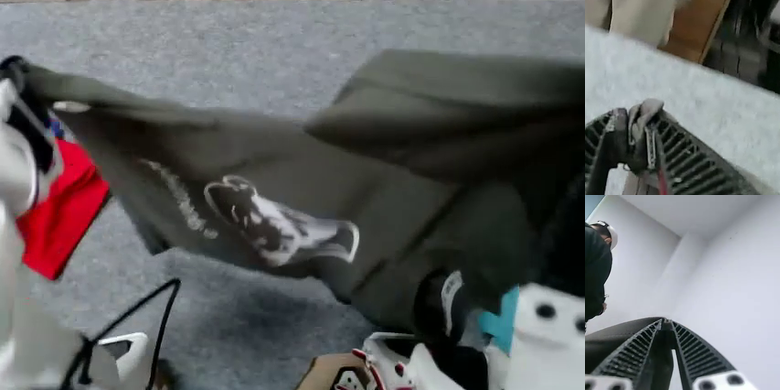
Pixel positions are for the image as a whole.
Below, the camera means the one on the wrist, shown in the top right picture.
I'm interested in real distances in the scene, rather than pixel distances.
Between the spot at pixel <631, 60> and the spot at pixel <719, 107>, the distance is 163 mm.
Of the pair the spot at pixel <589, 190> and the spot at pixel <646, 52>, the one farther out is the spot at pixel <646, 52>.
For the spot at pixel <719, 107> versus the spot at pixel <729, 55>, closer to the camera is the spot at pixel <719, 107>.
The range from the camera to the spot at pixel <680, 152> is 103 mm.
